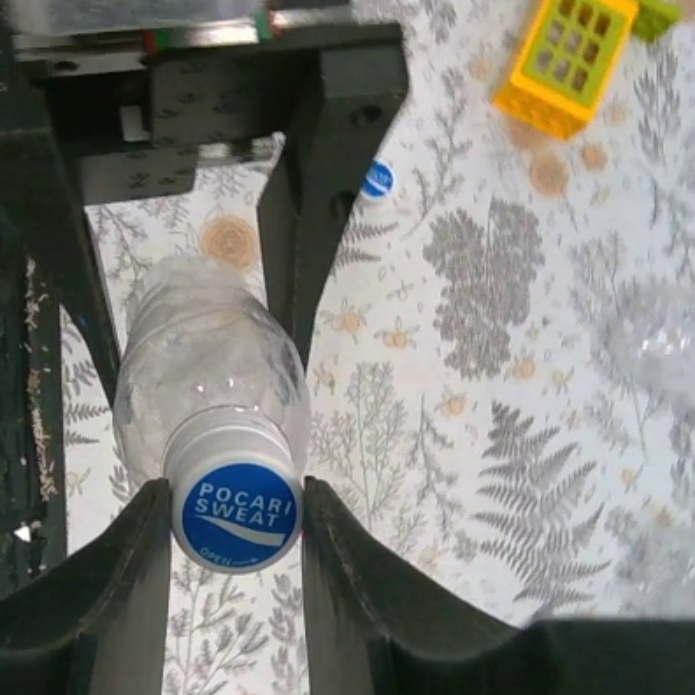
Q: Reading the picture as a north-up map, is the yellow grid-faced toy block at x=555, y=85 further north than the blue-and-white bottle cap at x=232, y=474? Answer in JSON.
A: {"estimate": "yes"}
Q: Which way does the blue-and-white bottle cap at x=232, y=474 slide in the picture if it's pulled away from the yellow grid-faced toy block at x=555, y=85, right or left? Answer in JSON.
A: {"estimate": "left"}
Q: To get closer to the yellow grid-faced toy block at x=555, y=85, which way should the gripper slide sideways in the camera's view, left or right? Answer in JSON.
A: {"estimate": "right"}
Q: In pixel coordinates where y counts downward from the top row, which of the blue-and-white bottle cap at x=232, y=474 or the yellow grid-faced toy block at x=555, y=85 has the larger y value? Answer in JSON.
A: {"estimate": "the blue-and-white bottle cap"}
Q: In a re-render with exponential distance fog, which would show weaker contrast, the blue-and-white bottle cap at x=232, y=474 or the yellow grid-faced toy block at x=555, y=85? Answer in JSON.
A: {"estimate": "the yellow grid-faced toy block"}
